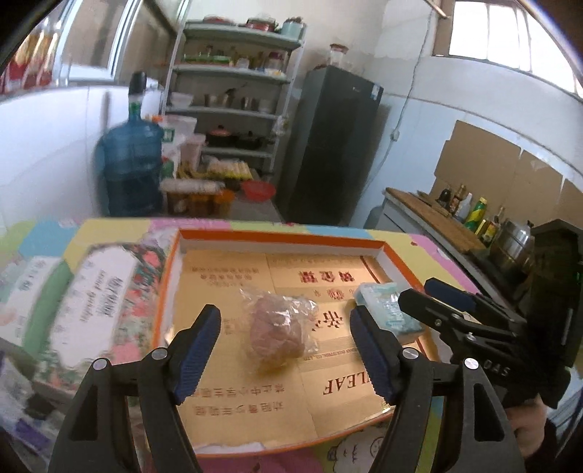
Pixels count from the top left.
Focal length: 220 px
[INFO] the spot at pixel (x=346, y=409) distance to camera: 14 cm
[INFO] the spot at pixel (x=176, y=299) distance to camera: 20 cm
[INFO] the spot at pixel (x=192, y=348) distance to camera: 8 cm
